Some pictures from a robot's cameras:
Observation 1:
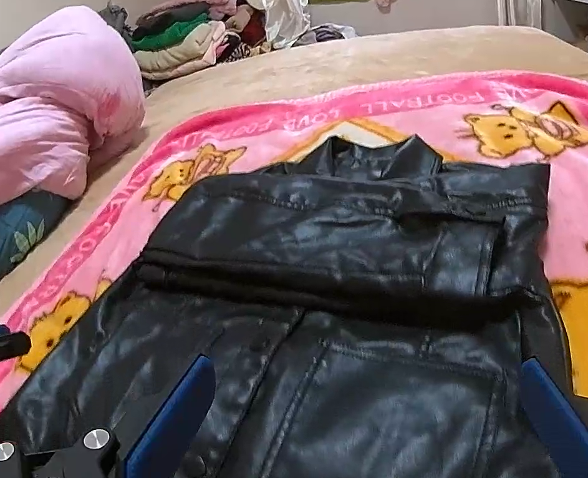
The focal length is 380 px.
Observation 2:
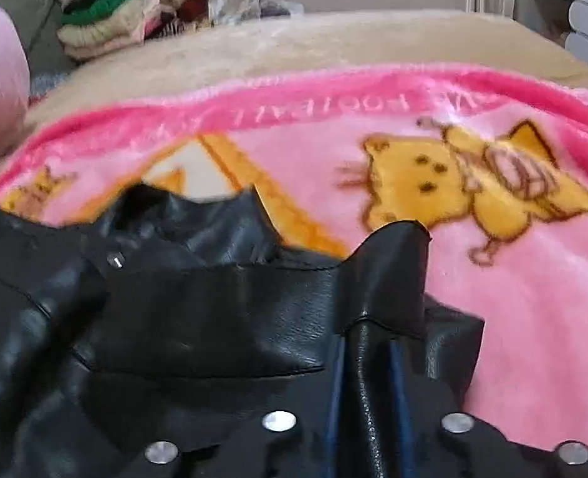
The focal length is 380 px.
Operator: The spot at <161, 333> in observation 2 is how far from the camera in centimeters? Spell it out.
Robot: Seventeen centimetres
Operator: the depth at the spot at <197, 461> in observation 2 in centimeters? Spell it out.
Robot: Seven centimetres
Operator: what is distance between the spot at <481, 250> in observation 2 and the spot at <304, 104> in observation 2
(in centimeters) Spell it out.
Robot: Thirty-four centimetres
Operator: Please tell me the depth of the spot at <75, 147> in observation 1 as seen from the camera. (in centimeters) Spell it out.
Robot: Eighty-two centimetres
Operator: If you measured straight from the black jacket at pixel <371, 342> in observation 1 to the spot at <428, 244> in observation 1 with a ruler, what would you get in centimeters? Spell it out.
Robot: Nine centimetres
